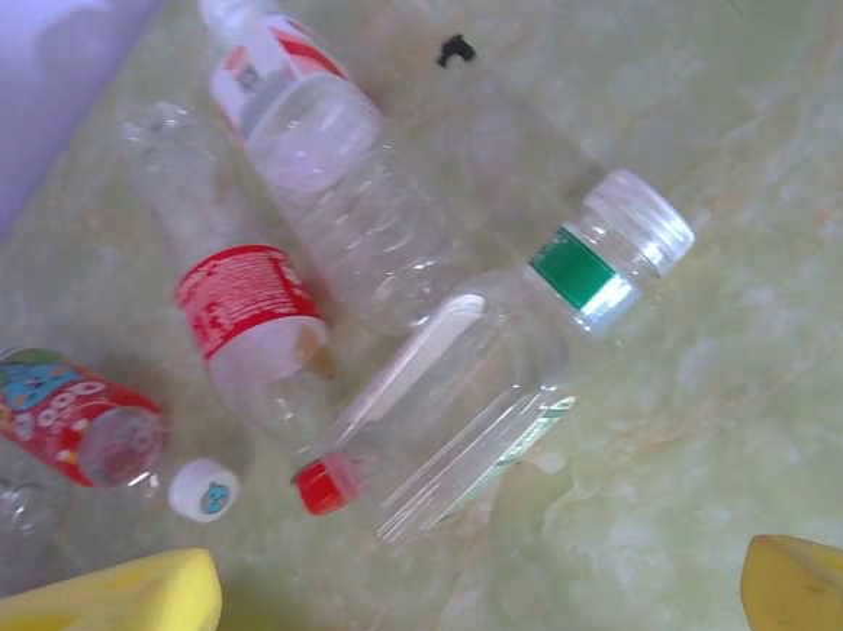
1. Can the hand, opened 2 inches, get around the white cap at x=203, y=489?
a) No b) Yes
b) Yes
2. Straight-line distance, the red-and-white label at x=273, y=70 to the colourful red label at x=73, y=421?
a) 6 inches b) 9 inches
b) 9 inches
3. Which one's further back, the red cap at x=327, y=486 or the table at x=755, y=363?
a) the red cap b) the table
a) the red cap
